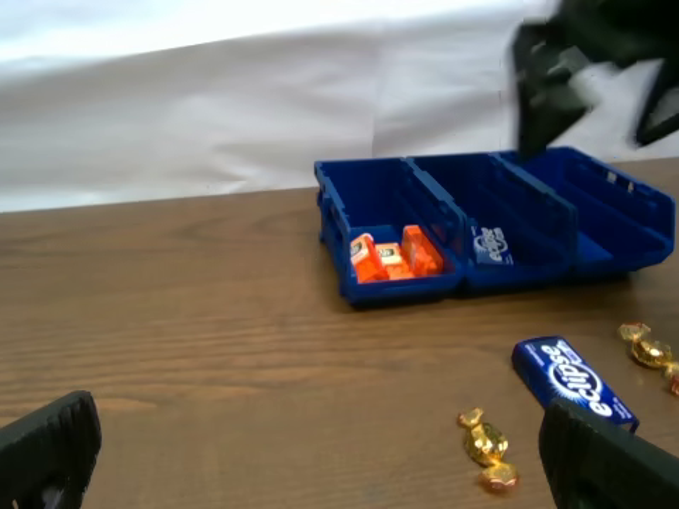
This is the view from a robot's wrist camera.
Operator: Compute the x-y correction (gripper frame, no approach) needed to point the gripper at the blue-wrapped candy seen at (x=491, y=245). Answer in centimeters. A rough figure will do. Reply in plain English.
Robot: The gripper should go 16 cm to the right and 12 cm down.
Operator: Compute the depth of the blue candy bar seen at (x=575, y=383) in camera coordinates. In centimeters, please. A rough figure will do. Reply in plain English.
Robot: Roughly 29 cm from the viewpoint.
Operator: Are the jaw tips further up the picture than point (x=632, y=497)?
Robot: Yes.
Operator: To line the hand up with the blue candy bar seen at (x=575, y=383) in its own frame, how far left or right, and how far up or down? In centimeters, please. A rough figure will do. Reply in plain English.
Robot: The sideways and vertical offset from the gripper's axis to the blue candy bar seen at (x=575, y=383) is 16 cm to the right and 13 cm down.
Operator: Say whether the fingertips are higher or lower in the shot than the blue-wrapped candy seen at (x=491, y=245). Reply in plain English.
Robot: The fingertips are lower in the shot.
